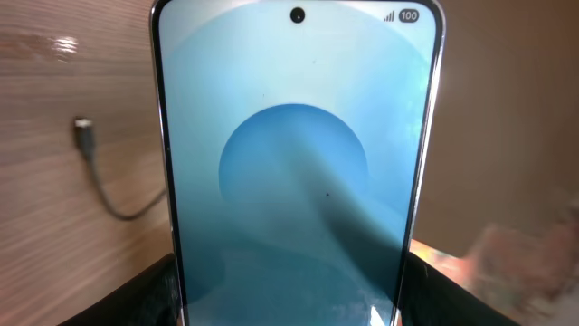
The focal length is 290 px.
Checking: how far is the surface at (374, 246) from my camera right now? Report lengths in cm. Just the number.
8.1
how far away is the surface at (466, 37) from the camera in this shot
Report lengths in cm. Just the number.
73.7
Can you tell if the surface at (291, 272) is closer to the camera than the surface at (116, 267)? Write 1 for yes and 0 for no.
1
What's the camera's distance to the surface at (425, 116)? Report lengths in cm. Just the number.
7.0
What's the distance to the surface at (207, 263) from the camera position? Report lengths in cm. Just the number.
8.3
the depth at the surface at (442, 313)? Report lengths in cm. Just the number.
6.7
